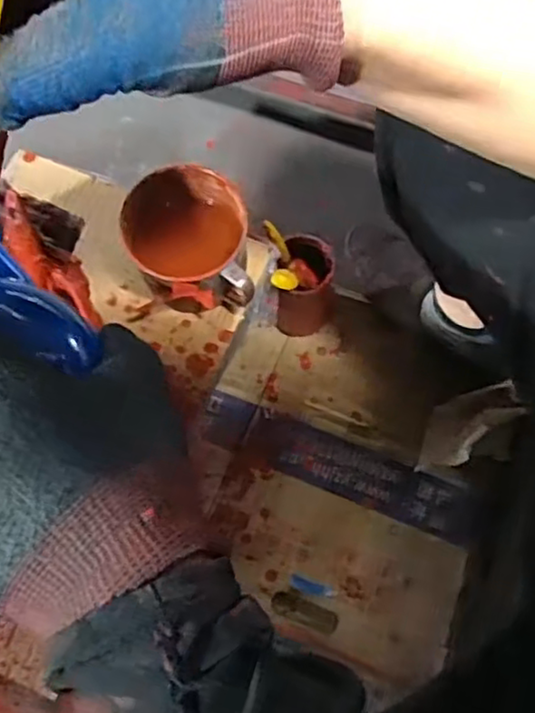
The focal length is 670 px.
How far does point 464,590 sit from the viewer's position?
0.691m

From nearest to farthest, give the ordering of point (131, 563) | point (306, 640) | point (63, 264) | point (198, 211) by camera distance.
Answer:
point (131, 563) → point (63, 264) → point (198, 211) → point (306, 640)

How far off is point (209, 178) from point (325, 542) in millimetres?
406

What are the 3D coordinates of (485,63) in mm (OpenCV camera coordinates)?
(86, -114, 260)

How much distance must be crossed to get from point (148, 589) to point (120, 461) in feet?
0.142

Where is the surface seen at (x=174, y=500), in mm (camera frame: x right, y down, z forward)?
(-31, 49, 229)

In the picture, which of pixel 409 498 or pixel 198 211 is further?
pixel 409 498

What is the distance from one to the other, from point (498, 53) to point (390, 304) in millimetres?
512

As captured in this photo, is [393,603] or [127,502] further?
[393,603]

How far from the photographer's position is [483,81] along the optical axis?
267 millimetres

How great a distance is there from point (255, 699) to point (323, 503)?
53.7cm

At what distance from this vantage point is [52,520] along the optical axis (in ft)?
0.706

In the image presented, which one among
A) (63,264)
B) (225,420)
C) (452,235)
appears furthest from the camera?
(225,420)

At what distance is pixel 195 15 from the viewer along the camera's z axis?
20.5cm

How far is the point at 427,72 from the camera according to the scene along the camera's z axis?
0.260m

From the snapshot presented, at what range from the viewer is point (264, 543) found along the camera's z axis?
0.718 metres

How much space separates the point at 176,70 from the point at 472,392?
1.928ft

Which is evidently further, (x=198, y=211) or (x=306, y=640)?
(x=306, y=640)

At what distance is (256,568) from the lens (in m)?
0.709

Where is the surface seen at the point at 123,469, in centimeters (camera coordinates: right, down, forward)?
(-4.8, 3.8, 22.6)

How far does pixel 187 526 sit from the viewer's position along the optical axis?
0.222 metres

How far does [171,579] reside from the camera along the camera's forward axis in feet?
0.688

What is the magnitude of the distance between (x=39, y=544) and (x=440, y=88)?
228 mm
